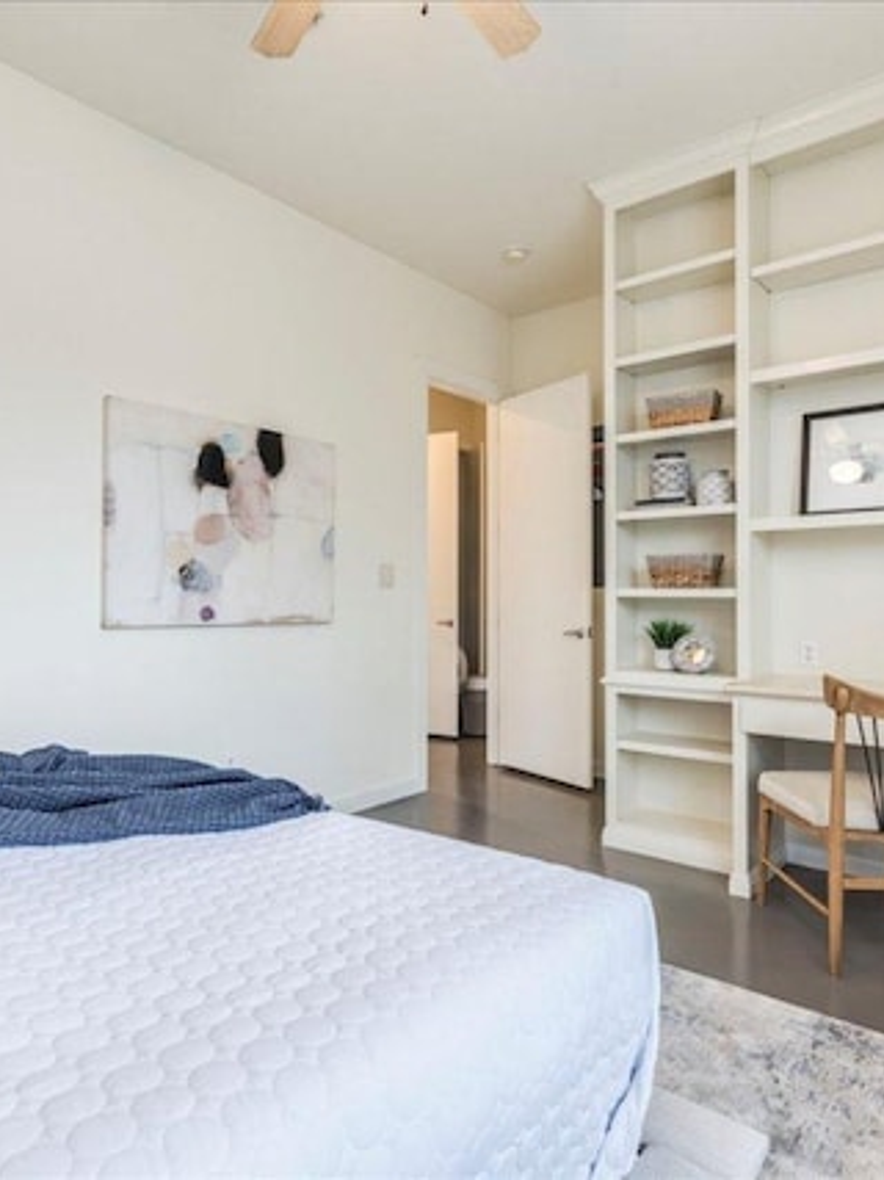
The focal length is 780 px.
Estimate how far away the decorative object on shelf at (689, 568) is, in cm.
335.2
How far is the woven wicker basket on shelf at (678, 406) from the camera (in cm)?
331.6
